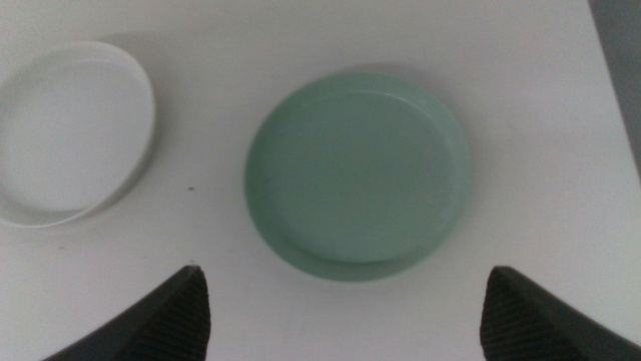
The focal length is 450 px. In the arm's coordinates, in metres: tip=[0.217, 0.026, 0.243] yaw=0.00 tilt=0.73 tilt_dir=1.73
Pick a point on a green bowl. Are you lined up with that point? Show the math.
Green bowl: at (359, 169)
Spot straight below the gripper: (376, 336)
Offset right in the picture: about -0.009 m
Offset up in the picture: about 0.137 m
Picture right, in the arm's axes = (cos(yaw), sin(yaw)) = (cos(0.00), sin(0.00)) = (1.000, 0.000)
Picture up, in the arm's axes = (-sin(yaw), cos(yaw)) = (0.000, 1.000)
Move = offset right * picture right + offset up * picture up = -0.009 * (1.000, 0.000) + 0.137 * (0.000, 1.000) = (-0.009, 0.137) m
Target = tip + move = (0.217, 0.026) + (-0.009, 0.137) = (0.208, 0.163) m
Length of the move = sqrt((-0.009)^2 + 0.137^2) = 0.137 m
Lined up (within 0.02 m)? 0.137 >= 0.02, so no
